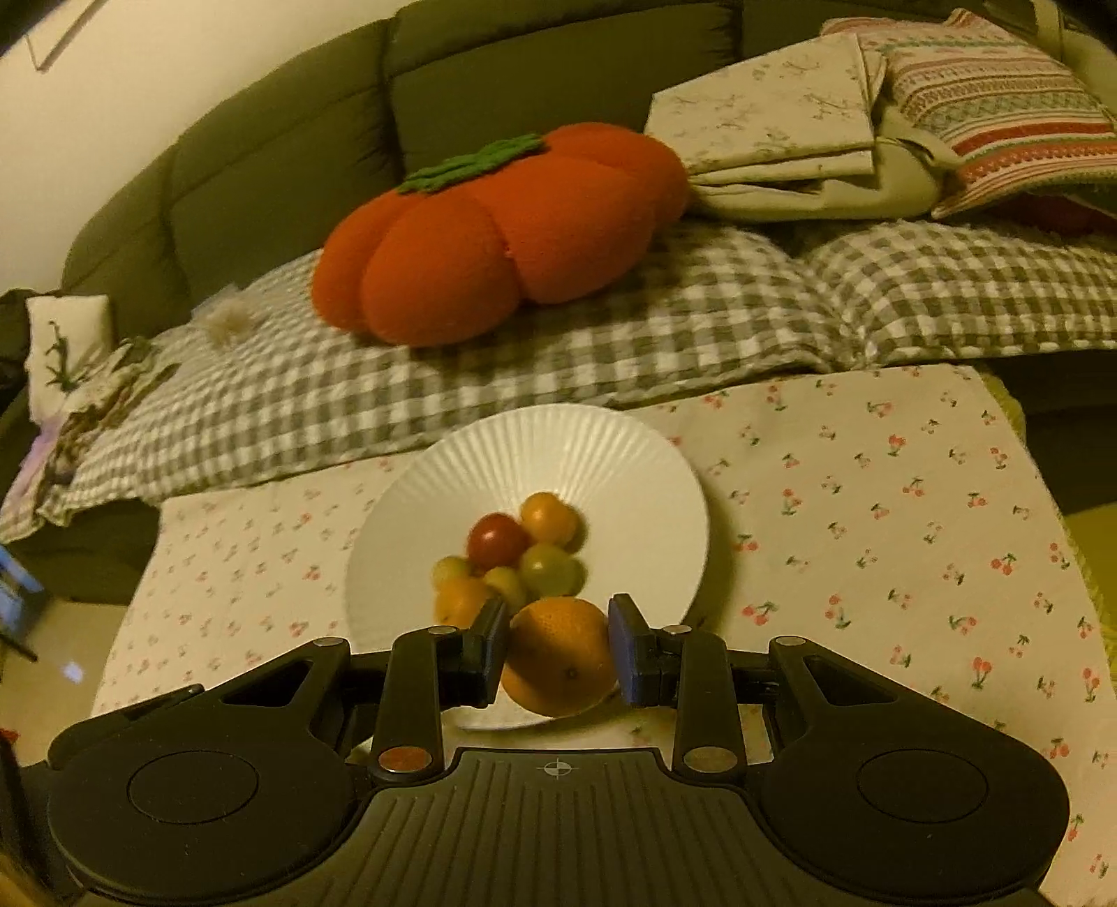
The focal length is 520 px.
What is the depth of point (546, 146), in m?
0.39
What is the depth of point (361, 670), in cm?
8.5
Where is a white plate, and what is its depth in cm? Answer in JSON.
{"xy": [634, 489], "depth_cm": 29.6}
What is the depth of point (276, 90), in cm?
67.0
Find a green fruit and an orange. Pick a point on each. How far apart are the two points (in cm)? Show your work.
Green fruit: at (549, 571), depth: about 27.4 cm
Orange: at (560, 672), depth: about 12.9 cm
Offset in the image plane: about 0.6 cm
Depth offset = 27.4 - 12.9 = 14.5 cm
Distance = sqrt(offset in the image plane^2 + depth offset^2) = sqrt(0.6^2 + 14.5^2) = 14.5 cm
